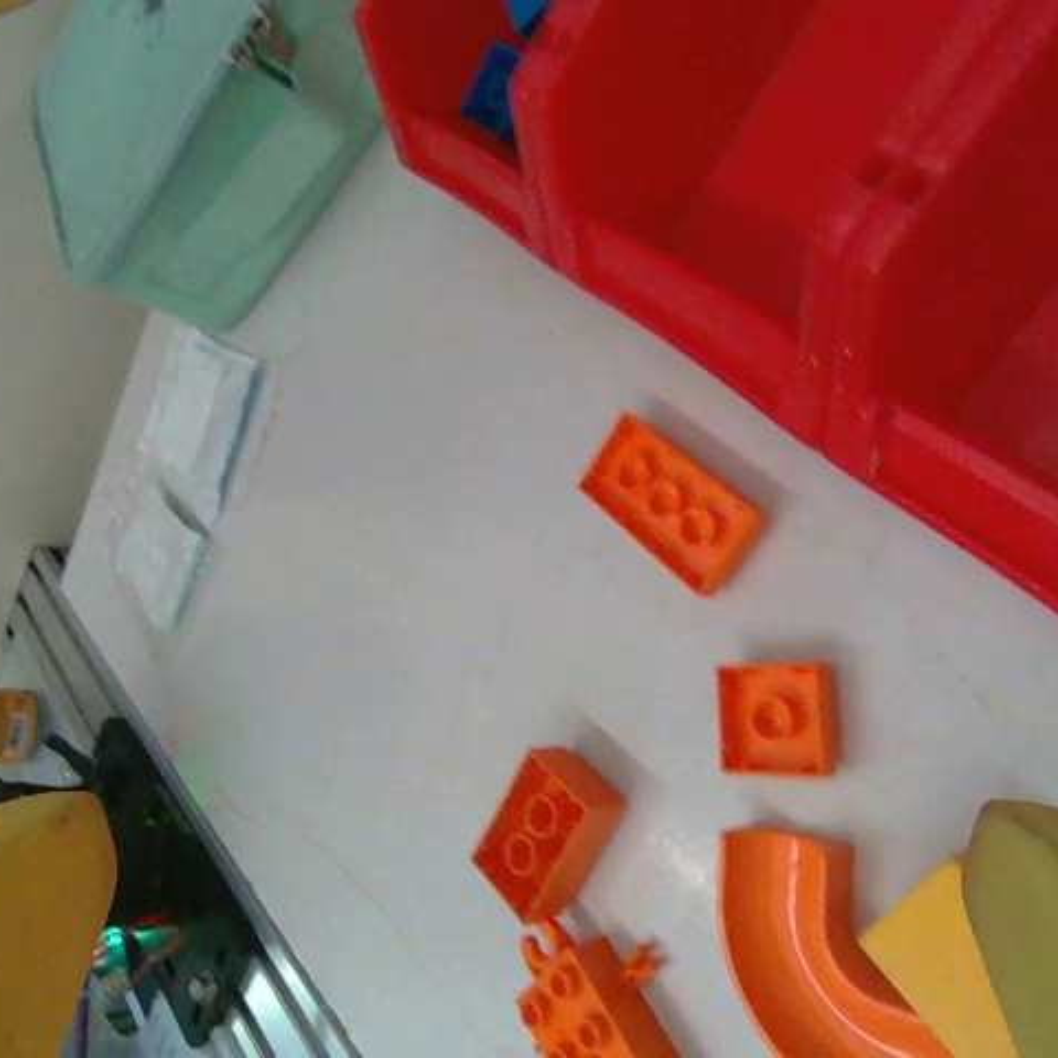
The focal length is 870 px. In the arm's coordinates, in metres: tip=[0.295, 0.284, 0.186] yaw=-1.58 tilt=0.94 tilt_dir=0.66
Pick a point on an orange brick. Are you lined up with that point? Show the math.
Orange brick: at (675, 508)
Where the gripper would land if it went straight down: (971, 771)
Error right in the picture ≈ -0.078 m
Error up in the picture ≈ 0.079 m
Picture right, in the arm's axes = (cos(yaw), sin(yaw)) = (cos(-1.58), sin(-1.58)) = (-0.009, -1.000)
Picture up, in the arm's axes = (-sin(yaw), cos(yaw)) = (1.000, -0.009)
Move = error right × picture right + error up × picture up = -0.078 × (-0.009, -1.000) + 0.079 × (1.000, -0.009) = (0.080, 0.077) m
Target = tip + move = (0.295, 0.284) + (0.080, 0.077) = (0.375, 0.361) m
Length of the move = √(0.080² + 0.077²) = 0.111 m
Lined up (within 0.02 m)? 0.111 ≥ 0.02, so no
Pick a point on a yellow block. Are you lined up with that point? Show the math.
Yellow block: at (920, 942)
Where the gripper would land if it went straight down: (971, 771)
Error right in the picture ≈ -0.007 m
Error up in the picture ≈ -0.037 m
Picture right, in the arm's axes = (cos(yaw), sin(yaw)) = (cos(-1.58), sin(-1.58)) = (-0.009, -1.000)
Picture up, in the arm's axes = (-sin(yaw), cos(yaw)) = (1.000, -0.009)
Move = error right × picture right + error up × picture up = -0.007 × (-0.009, -1.000) + (-0.037) × (1.000, -0.009) = (-0.037, 0.007) m
Target = tip + move = (0.295, 0.284) + (-0.037, 0.007) = (0.258, 0.291) m
Length of the move = √((-0.037)² + 0.007²) = 0.038 m
Lined up (within 0.02 m)? 0.038 ≥ 0.02, so no
